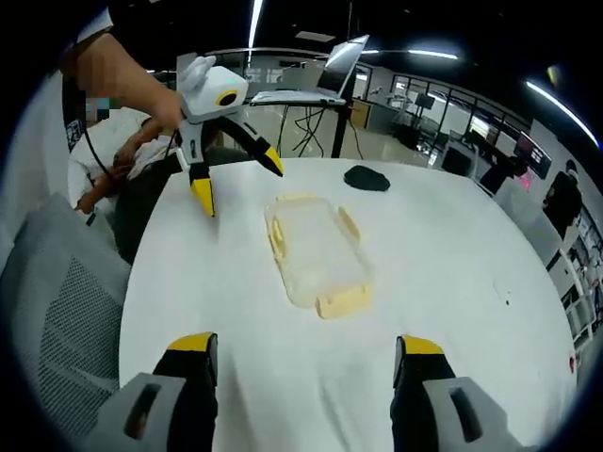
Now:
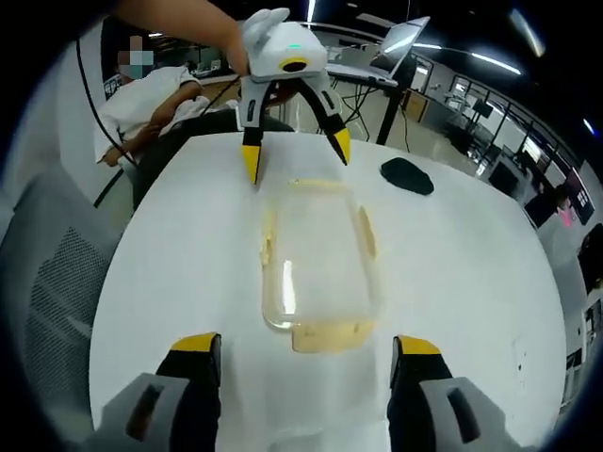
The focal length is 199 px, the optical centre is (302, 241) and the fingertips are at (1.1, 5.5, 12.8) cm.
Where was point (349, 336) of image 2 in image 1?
[359, 297]
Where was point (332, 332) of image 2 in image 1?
[346, 297]
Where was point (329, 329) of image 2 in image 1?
[343, 295]
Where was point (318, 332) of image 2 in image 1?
[337, 299]
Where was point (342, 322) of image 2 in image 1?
[351, 288]
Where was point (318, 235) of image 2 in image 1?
[313, 234]
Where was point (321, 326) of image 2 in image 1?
[337, 294]
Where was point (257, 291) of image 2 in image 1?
[279, 281]
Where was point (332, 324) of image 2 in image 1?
[344, 291]
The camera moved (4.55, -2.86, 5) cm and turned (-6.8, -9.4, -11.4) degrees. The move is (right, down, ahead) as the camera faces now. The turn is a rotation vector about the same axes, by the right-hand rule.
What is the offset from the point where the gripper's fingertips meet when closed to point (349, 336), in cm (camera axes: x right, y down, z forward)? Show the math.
Same point in image 1: (359, 297)
Lens distortion: too large to triangulate
Depth ≈ 14.8 cm
Right of the camera ≈ 3.8 cm
Down from the camera ≈ 7.8 cm
From the fingertips = (right, down, depth) − fingertips = (3.8, 7.8, 14.8) − (1.1, 5.5, 12.8) = (2.7, 2.3, 2.0) cm
Would the fingertips close on that exact spot? no
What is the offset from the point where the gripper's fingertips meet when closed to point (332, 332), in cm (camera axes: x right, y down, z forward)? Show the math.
Same point in image 1: (346, 297)
Lens distortion: too large to triangulate
Depth ≈ 14.6 cm
Right of the camera ≈ 2.3 cm
Down from the camera ≈ 7.3 cm
From the fingertips = (right, down, depth) − fingertips = (2.3, 7.3, 14.6) − (1.1, 5.5, 12.8) = (1.2, 1.8, 1.8) cm
Would the fingertips close on that exact spot? no
